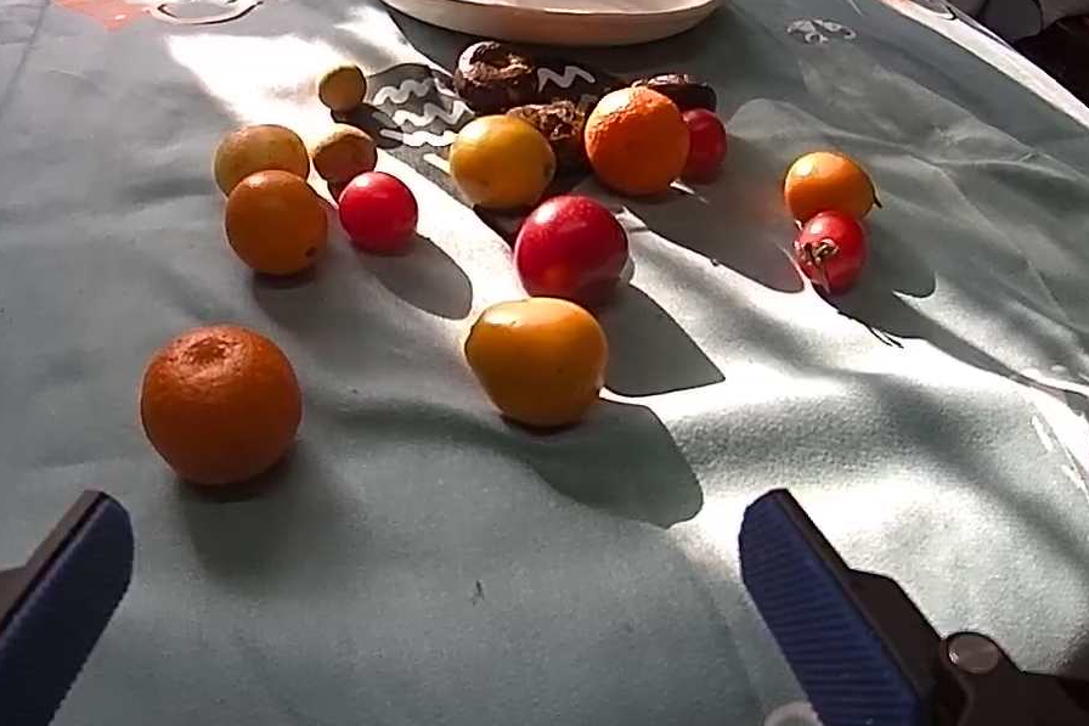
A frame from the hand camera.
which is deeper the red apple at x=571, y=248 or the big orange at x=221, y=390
red apple

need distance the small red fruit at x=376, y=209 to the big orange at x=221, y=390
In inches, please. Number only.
4.3

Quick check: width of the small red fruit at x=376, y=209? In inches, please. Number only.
1.1

